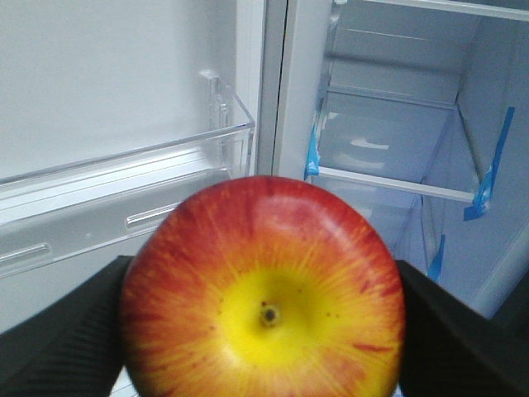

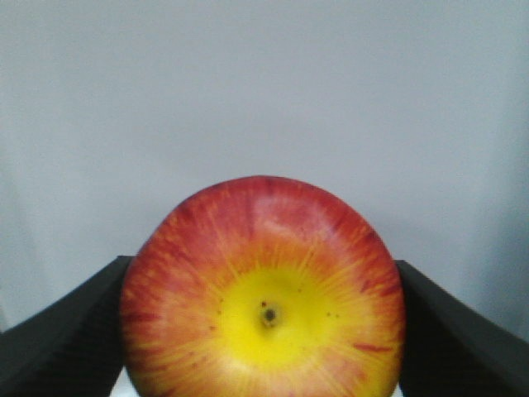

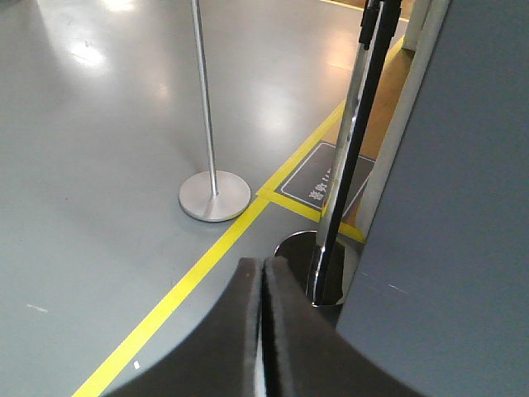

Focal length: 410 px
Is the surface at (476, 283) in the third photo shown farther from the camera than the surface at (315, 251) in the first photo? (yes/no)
Yes

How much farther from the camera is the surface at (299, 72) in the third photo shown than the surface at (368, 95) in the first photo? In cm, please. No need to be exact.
144 centimeters

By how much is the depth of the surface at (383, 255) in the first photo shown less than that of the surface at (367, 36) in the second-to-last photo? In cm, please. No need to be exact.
9 centimeters

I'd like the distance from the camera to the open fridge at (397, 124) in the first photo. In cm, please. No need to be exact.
109 centimeters

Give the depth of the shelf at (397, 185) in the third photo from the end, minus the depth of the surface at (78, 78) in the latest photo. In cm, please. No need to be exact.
-160 centimeters

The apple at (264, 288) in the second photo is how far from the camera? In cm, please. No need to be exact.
9 centimeters

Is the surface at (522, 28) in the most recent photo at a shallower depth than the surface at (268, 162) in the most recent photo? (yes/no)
Yes

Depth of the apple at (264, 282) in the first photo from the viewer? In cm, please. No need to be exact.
9 centimeters

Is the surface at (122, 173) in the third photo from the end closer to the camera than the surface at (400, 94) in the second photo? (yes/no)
No

